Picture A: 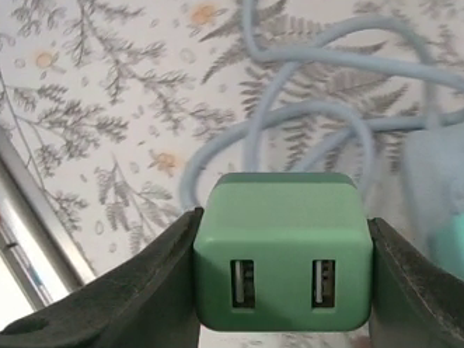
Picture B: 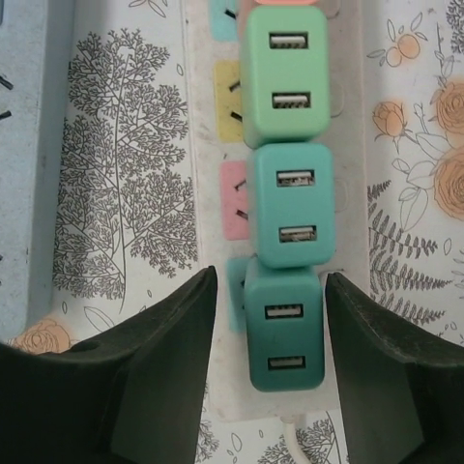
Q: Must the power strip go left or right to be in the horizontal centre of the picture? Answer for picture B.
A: Right.
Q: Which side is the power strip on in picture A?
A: Right.
